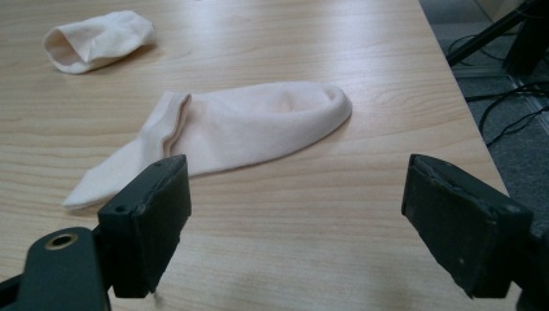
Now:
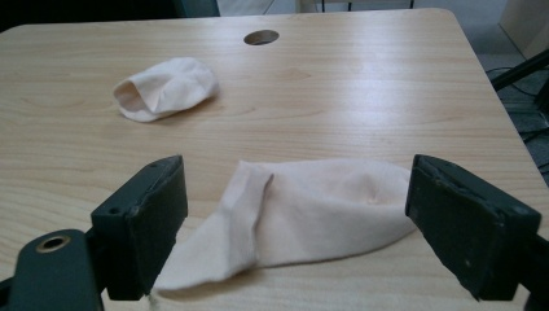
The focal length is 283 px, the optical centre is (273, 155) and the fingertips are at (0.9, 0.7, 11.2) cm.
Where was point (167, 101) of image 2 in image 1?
[99, 48]
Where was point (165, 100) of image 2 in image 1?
[96, 47]
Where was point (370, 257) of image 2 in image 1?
[283, 161]
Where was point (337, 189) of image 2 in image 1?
[257, 106]
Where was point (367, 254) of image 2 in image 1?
[280, 159]
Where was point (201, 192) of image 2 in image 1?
[127, 126]
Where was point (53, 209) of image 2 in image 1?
out of view
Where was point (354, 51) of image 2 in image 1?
out of view
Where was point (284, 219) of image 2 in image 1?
[201, 137]
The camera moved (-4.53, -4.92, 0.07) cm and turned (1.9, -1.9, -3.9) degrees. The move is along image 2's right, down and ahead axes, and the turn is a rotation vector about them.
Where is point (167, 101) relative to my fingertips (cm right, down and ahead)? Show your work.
In image 1: (99, 48)
Lens distortion: small
With the camera's turn undone = (99, 48) rotated by (-1.9, 1.9, 3.9) degrees = (121, 50)
Parallax in y = 50 - 101 = -51 px
Pixels from centre = 50 - 155 = -105 px
Depth = (focal length * move down - pixels from centre * move ahead) / parallax = (283 * (-4.92) - (-105) * 0.07) / (-51) = (-1392.36 - (-7.35)) / (-51) = -1385.01 / (-51) = 27.2 cm
Right of the camera = (x - centre x) * depth / focal length = (167 - 273) * 27.2 / 283 = -10.2 cm
Down from the camera = (y - centre y) * depth / focal length = (101 - 155) * 27.2 / 283 = -5.2 cm
From the fingertips = (right, down, depth) - fingertips = (-10.2, -5.2, 27.2) - (0.9, 0.7, 11.2) = (-11.1, -5.9, 16.0) cm
Would the fingertips close on that exact spot? no
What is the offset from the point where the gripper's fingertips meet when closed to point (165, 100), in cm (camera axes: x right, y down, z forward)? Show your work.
In image 1: (96, 47)
Lens distortion: small
With the camera's turn undone = (96, 47) rotated by (-1.9, 1.9, 3.9) degrees = (118, 49)
Parallax in y = 49 - 100 = -51 px
Pixels from centre = 49 - 155 = -106 px
Depth = (focal length * move down - pixels from centre * move ahead) / parallax = (283 * (-4.92) - (-106) * 0.07) / (-51) = (-1392.36 - (-7.42)) / (-51) = -1384.94 / (-51) = 27.2 cm
Right of the camera ≈ -10.5 cm
Down from the camera ≈ -5.3 cm
From the fingertips = (right, down, depth) - fingertips = (-10.5, -5.3, 27.2) - (0.9, 0.7, 11.2) = (-11.4, -6.0, 16.0) cm
Would the fingertips close on that exact spot? no
